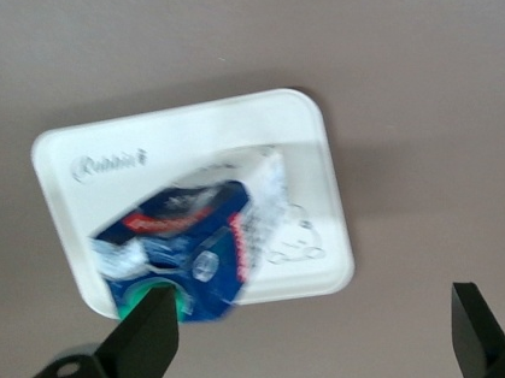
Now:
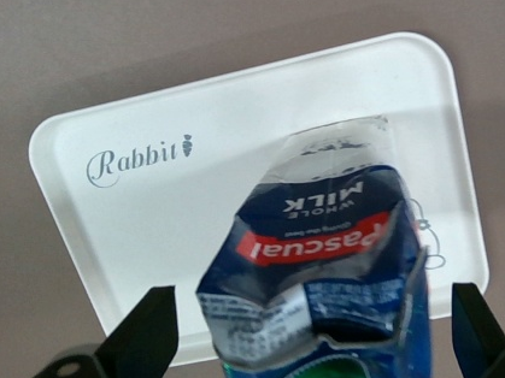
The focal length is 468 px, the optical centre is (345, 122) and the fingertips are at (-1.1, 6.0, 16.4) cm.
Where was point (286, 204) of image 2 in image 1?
[168, 199]
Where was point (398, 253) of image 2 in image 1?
[198, 228]
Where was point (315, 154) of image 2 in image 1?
[206, 171]
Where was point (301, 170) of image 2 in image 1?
[192, 180]
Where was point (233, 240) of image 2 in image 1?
[127, 217]
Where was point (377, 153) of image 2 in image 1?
[241, 173]
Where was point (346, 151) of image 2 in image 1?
[226, 169]
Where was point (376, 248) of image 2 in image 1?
[190, 224]
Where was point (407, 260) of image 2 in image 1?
[203, 232]
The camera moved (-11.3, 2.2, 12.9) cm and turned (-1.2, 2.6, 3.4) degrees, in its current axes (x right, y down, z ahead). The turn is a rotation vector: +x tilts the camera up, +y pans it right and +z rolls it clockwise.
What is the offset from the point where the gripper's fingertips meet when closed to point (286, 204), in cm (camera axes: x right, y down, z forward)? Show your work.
Same point in image 1: (168, 199)
Lens distortion: small
Corrected for the turn = (168, 199) rotated by (1.2, -2.6, -3.4) degrees = (149, 201)
Disparity in x = 149 - 286 = -137 px
Pixels from centre = 149 - 345 = -196 px
Depth = (focal length * move right - pixels from centre * move ahead) / disparity = (468 * (-11.3) - (-196) * 12.9) / (-137) = (-5288.4 - (-2528.4)) / (-137) = -2760 / (-137) = 20.1 cm
Right of the camera = (x - centre x) * depth / focal length = (286 - 345) * 20.1 / 468 = -2.5 cm
Down from the camera = (y - centre y) * depth / focal length = (204 - 122) * 20.1 / 468 = 3.5 cm
From the fingertips = (right, down, depth) - fingertips = (-2.5, 3.5, 20.1) - (-1.1, 6.0, 16.4) = (-1.4, -2.5, 3.7) cm
Between the fingers? no
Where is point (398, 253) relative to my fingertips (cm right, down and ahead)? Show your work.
Same point in image 1: (198, 228)
Lens distortion: small
Corrected for the turn = (198, 228) rotated by (1.2, -2.6, -3.4) degrees = (181, 229)
Disparity in x = 181 - 398 = -217 px
Pixels from centre = 181 - 345 = -164 px
Depth = (focal length * move right - pixels from centre * move ahead) / disparity = (468 * (-11.3) - (-164) * 12.9) / (-217) = (-5288.4 - (-2115.6)) / (-217) = -3172.8 / (-217) = 14.6 cm
Right of the camera = (x - centre x) * depth / focal length = (398 - 345) * 14.6 / 468 = 1.7 cm
Down from the camera = (y - centre y) * depth / focal length = (253 - 122) * 14.6 / 468 = 4.1 cm
From the fingertips = (right, down, depth) - fingertips = (1.7, 4.1, 14.6) - (-1.1, 6.0, 16.4) = (2.8, -1.9, -1.8) cm
Between the fingers? no
